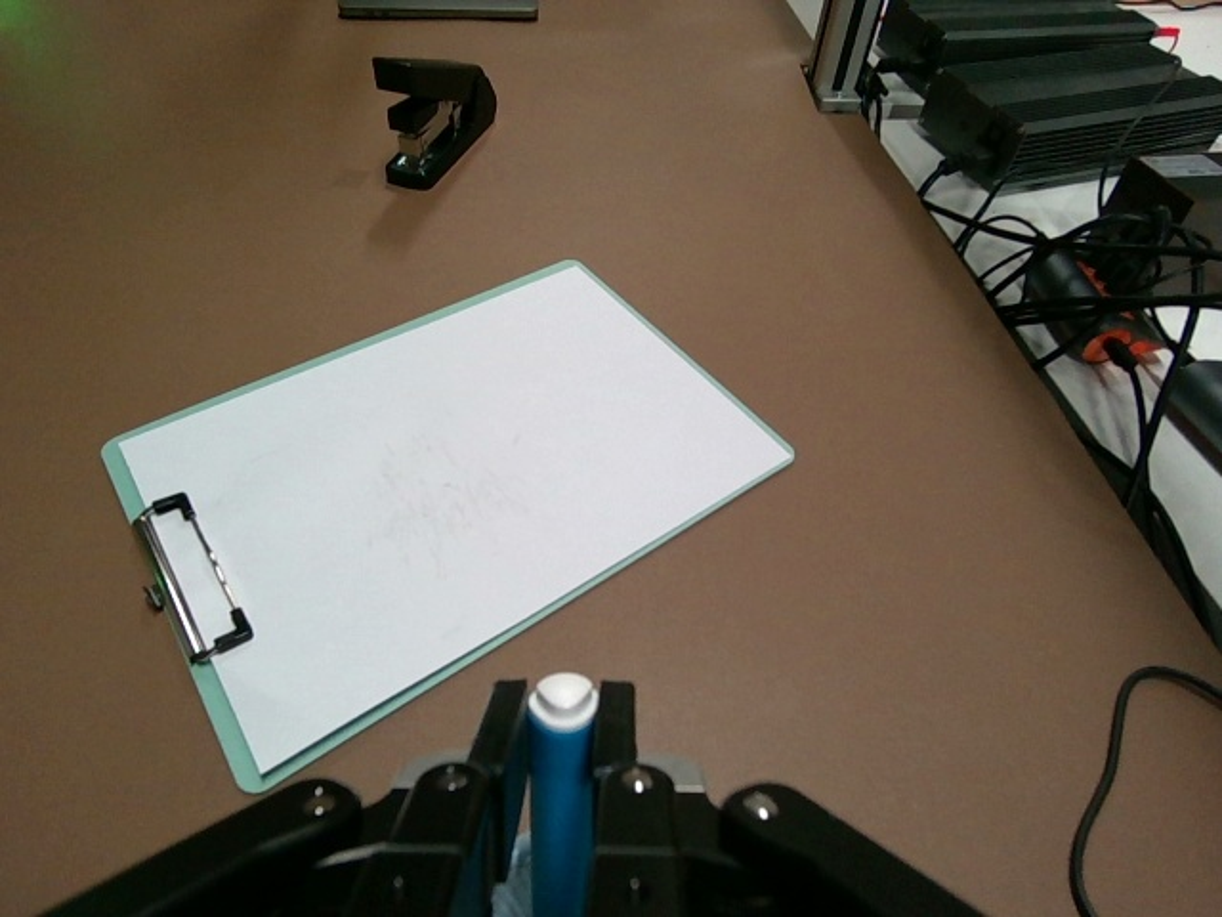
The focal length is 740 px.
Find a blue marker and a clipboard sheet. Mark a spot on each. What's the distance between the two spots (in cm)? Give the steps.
Blue marker: pixel (562, 705), depth ≈ 15.3 cm
Clipboard sheet: pixel (409, 495), depth ≈ 38.0 cm
Gap in the image plane ≈ 10.0 cm
Depth gap = 38.0 - 15.3 = 22.7 cm
Total distance = √(gap in the image plane² + depth gap²) = √(10.0² + 22.7²) = 24.8 cm
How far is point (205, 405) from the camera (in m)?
0.414
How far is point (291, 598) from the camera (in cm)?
33.7
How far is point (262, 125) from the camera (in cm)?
62.4
